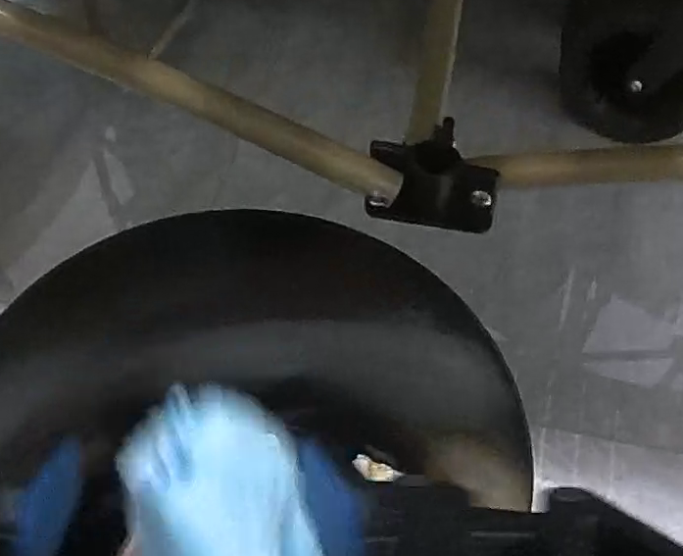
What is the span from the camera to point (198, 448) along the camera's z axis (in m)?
0.124

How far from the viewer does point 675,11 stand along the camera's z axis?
61.0 cm

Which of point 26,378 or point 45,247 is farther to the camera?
point 45,247

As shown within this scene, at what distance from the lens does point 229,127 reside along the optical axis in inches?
10.04

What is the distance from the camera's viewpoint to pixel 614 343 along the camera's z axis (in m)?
0.601

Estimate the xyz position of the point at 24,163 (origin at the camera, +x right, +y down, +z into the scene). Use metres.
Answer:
(-0.331, -0.123, 0.710)

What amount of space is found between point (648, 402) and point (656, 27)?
34.6cm

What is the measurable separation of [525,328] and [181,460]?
1.710 feet

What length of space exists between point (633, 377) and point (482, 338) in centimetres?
37.5

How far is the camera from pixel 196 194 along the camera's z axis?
27.03 inches

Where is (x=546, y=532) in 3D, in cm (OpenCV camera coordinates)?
(2.7, 3.2, 8.6)

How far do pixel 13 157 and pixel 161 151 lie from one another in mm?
165

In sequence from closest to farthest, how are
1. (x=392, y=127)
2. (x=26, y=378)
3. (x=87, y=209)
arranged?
1. (x=26, y=378)
2. (x=87, y=209)
3. (x=392, y=127)

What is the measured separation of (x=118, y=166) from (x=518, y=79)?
0.459 meters

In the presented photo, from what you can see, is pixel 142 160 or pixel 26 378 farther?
pixel 142 160

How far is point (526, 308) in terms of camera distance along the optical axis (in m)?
0.619

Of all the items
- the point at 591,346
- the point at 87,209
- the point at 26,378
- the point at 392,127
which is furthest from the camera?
the point at 392,127

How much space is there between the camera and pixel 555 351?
0.595 metres

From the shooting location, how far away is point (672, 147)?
23.6cm

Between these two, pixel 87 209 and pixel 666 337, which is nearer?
pixel 666 337

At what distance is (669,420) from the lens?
559mm

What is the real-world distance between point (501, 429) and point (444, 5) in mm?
173

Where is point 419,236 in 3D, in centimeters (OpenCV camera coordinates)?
(7.2, -3.7, 66.4)
